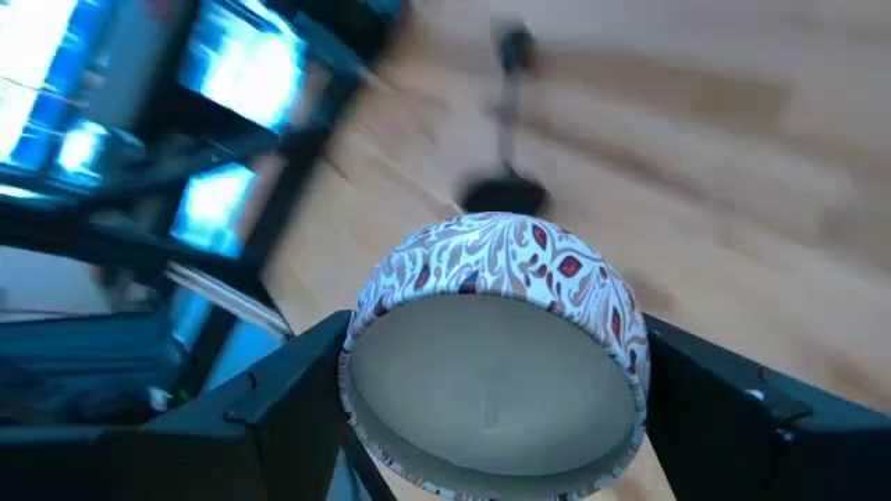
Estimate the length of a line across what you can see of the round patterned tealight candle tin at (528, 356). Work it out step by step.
Real span ~ 5.8 cm
Opposite edges: (340, 356), (649, 356)
Span in pixels = 649 - 340 = 309 px
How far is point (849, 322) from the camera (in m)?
0.225
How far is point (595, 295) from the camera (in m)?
0.080
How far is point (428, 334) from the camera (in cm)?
9.6
